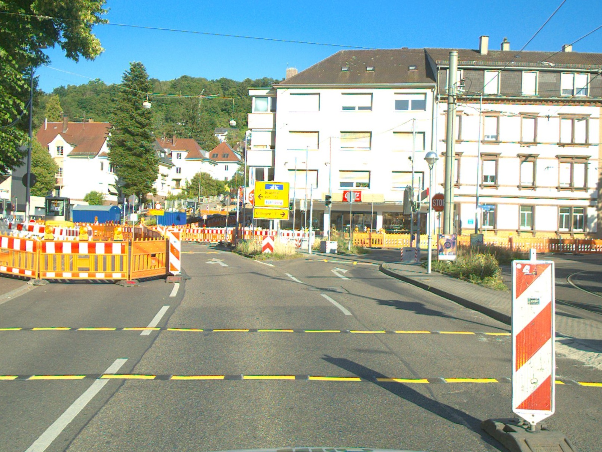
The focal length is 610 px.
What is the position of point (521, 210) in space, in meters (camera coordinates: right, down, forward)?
(17.33, -1.16, 48.06)

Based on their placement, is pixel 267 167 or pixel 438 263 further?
pixel 267 167

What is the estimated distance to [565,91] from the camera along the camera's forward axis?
48027 millimetres

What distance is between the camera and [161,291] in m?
13.7

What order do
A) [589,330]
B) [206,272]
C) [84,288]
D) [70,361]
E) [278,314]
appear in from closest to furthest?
[70,361] < [589,330] < [278,314] < [84,288] < [206,272]

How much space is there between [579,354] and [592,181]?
44.9 m

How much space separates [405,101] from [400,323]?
149 feet

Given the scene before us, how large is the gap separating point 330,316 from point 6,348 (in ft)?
16.5

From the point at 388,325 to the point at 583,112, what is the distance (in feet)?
147

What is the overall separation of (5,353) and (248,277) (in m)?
11.0

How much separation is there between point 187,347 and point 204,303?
13.5 ft

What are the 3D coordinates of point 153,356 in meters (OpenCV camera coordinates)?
(-1.68, 1.41, 6.88)

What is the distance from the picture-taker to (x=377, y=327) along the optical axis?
30.9 ft

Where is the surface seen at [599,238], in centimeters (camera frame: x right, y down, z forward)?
(2029, 82, 4159)

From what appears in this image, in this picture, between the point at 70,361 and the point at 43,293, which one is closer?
the point at 70,361

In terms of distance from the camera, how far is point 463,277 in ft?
57.6

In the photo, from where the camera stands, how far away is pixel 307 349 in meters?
7.58

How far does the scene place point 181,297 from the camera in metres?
12.5

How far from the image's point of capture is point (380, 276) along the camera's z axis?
19557mm

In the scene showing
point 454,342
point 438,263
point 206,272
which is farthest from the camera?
point 438,263

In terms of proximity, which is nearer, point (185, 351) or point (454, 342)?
point (185, 351)

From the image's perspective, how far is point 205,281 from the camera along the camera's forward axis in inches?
650

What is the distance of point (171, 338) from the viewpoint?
26.6 feet
